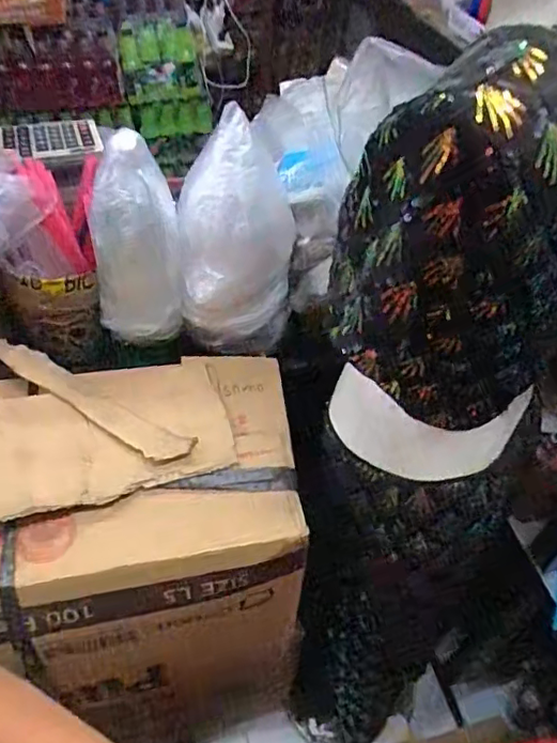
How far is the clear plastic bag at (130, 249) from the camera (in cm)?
70.7
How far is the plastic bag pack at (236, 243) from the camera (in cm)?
70.3
